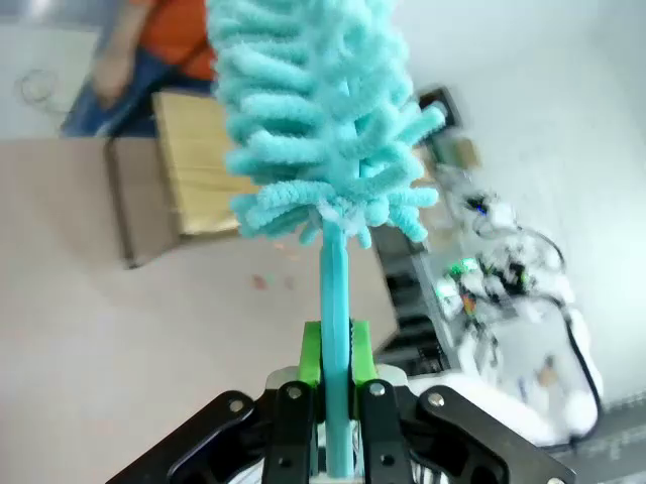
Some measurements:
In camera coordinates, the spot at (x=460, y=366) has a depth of 215 cm.
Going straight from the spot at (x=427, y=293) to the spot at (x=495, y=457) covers 218 cm.
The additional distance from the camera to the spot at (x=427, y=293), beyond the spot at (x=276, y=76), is 207 cm.
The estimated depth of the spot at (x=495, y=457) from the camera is 8 cm.
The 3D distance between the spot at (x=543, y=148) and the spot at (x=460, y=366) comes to 248 cm.
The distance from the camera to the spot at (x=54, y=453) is 31 cm.
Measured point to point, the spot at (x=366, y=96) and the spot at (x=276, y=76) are 3 cm apart.
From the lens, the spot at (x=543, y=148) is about 317 cm away.
